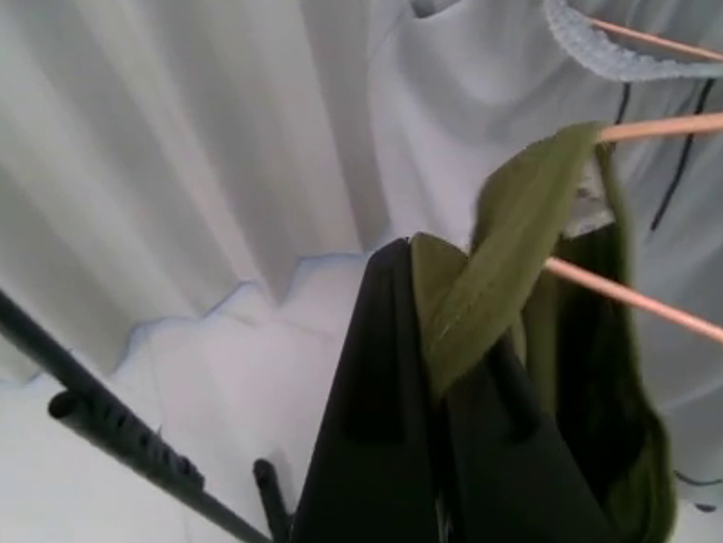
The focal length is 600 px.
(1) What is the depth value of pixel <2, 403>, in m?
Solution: That's 1.374 m.
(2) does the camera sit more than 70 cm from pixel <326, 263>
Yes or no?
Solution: Yes.
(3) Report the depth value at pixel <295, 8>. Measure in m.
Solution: Pixel <295, 8> sits about 0.943 m away.
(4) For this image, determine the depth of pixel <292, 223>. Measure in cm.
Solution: Somewhere near 134.9 cm.
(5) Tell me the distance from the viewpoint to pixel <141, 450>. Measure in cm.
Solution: Around 57.3 cm.
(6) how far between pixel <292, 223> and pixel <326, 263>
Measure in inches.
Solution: approx 7.1 in
